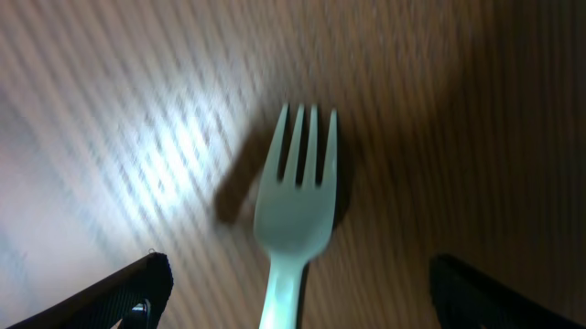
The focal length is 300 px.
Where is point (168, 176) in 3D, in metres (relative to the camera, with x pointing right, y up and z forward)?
(-0.046, -0.004, 0.107)

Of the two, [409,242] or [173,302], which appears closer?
[409,242]

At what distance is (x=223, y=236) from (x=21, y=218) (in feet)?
0.28

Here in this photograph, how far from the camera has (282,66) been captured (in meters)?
0.09

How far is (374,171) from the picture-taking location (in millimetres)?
101

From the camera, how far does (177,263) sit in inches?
4.78

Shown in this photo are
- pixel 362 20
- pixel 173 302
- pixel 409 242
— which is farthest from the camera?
pixel 173 302

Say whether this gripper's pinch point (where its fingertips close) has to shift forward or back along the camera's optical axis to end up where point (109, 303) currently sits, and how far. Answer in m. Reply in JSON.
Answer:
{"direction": "back", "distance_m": 0.026}

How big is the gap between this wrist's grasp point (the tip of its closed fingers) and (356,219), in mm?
30

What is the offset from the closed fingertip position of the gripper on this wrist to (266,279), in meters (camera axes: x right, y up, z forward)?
(-0.011, -0.013, 0.026)

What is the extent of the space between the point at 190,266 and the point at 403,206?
0.09m

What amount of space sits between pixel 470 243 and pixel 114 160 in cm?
13.2

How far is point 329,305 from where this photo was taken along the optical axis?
123 mm

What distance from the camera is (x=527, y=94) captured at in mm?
88

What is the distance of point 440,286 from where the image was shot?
3.41 inches

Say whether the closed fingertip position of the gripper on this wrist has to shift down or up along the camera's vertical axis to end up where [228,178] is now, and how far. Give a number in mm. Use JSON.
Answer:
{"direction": "up", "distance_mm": 29}

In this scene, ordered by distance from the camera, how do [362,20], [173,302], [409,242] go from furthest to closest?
[173,302] → [409,242] → [362,20]

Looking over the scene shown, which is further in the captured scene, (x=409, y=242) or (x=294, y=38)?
(x=409, y=242)

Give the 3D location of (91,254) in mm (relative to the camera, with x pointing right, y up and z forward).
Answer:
(-86, -38, 123)

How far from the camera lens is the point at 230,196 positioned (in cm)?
10.8

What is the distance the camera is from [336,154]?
96mm

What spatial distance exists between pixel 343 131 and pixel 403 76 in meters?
0.02

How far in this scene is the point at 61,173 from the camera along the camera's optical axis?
111 mm

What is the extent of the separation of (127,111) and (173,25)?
33 mm

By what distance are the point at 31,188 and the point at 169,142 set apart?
63mm

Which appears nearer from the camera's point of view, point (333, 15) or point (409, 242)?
point (333, 15)

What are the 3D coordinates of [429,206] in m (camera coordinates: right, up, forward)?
(0.047, -0.015, 0.103)
